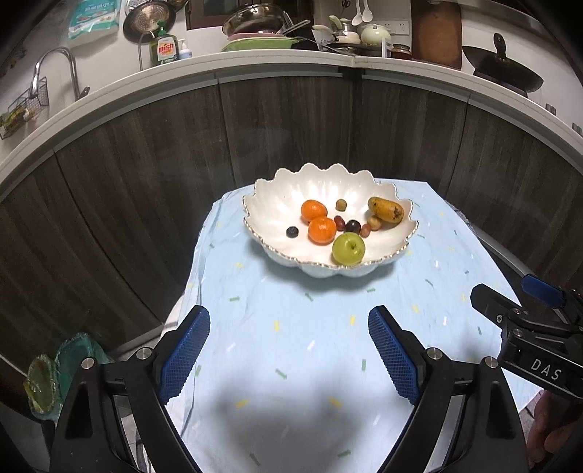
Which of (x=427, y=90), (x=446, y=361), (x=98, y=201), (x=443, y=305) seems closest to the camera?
(x=446, y=361)

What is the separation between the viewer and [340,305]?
0.284 metres

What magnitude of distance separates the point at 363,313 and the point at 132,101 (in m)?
0.557

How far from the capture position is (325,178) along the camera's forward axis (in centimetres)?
44.5

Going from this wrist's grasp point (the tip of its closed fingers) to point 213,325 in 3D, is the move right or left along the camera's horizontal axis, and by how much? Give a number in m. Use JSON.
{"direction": "left", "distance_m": 0.096}

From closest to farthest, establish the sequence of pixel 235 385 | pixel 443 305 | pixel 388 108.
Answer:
pixel 235 385, pixel 443 305, pixel 388 108

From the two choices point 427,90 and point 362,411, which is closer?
point 362,411

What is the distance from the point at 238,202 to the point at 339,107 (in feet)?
1.522

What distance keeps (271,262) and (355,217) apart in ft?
0.614

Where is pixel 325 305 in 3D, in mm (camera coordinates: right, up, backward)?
(49, -77, -286)

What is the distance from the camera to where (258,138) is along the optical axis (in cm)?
52.3

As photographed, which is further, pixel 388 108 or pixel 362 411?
pixel 388 108

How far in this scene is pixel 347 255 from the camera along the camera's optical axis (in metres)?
0.298

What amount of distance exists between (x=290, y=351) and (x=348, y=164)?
72.1cm

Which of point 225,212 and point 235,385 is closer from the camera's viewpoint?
point 235,385

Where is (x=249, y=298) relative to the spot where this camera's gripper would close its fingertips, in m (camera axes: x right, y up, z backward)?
(-0.052, -0.035, -0.166)

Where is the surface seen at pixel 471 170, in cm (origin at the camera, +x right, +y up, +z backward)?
(46.3, 19.6, -39.9)

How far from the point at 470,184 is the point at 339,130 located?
0.445 metres

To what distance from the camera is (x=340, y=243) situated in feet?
0.991

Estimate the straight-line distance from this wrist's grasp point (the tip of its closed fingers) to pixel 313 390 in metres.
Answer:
0.143

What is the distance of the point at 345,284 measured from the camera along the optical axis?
309mm

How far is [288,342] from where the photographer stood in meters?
0.249

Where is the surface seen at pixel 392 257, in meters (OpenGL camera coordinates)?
(0.134, -0.013, -0.266)

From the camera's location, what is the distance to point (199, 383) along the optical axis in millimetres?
207

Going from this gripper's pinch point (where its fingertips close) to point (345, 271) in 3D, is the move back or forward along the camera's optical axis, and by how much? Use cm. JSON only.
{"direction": "forward", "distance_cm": 13.3}

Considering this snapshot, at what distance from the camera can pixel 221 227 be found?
40.5cm

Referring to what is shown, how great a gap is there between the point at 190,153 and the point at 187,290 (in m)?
0.319
